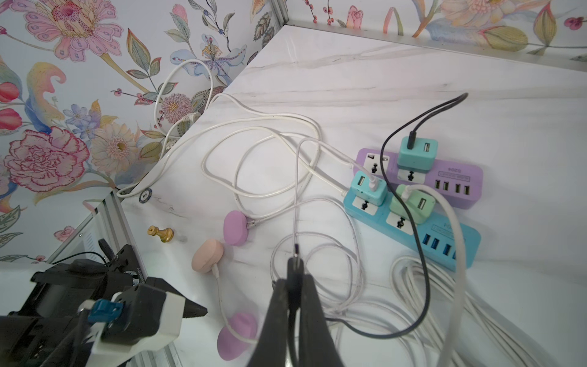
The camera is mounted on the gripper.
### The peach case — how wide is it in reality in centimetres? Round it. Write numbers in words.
Four centimetres

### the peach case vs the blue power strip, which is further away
The peach case

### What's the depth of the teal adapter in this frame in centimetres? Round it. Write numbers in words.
Twenty-six centimetres

